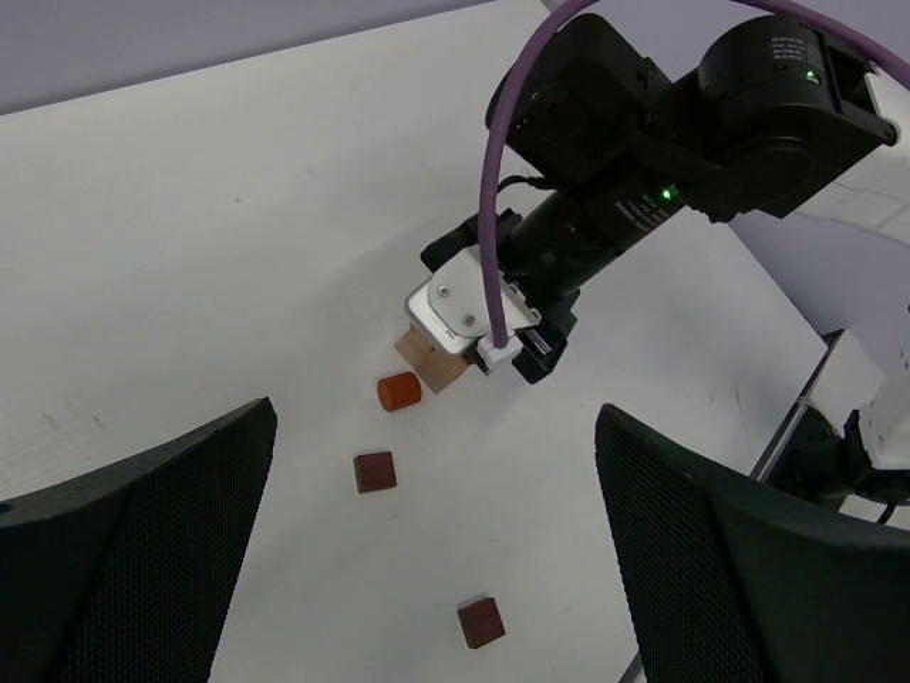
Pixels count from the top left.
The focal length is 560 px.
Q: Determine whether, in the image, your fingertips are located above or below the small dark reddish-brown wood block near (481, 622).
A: above
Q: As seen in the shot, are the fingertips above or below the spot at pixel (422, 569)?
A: above
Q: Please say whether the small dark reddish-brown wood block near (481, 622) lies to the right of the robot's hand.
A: yes
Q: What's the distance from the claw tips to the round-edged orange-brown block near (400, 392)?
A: 0.330m
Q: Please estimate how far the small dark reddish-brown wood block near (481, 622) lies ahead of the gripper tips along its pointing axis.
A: 0.030m
